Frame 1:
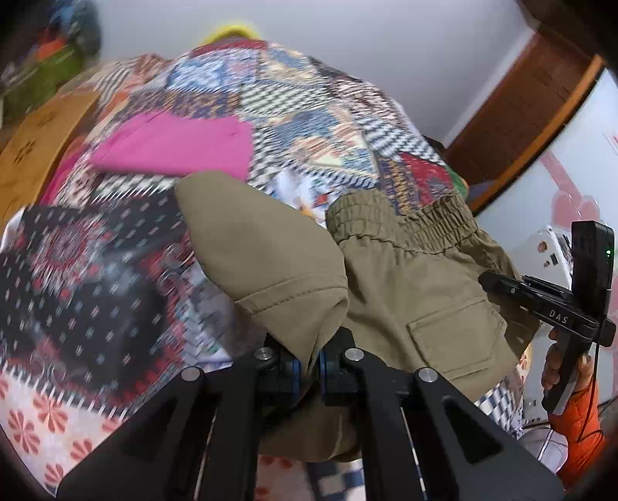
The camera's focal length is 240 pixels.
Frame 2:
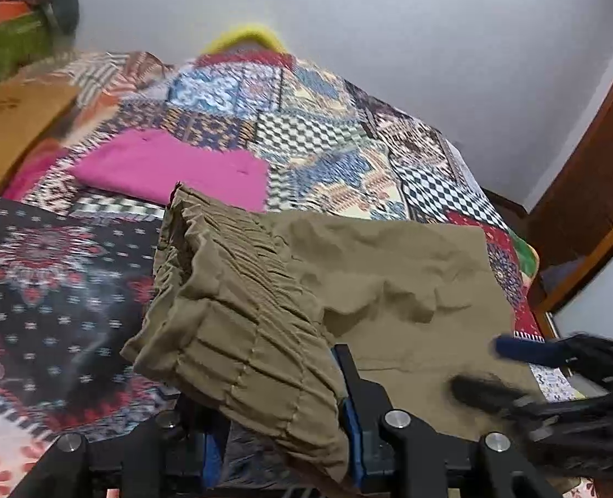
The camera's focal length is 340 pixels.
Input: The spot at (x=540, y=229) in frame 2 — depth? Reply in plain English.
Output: It's about 77.6 inches away.
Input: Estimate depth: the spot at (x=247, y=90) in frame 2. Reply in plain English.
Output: Close to 24.3 inches.
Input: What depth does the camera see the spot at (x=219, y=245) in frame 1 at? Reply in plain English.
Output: 3.6 inches from the camera.
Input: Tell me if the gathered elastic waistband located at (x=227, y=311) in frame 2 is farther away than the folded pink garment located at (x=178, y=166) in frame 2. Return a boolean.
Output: False
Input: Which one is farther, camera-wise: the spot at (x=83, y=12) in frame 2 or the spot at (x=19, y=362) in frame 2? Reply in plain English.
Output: The spot at (x=83, y=12) in frame 2.
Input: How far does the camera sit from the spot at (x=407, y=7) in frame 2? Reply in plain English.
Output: Close to 48.5 inches.
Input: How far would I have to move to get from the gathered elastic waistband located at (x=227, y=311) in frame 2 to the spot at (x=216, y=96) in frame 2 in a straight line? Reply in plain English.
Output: About 24.0 inches.
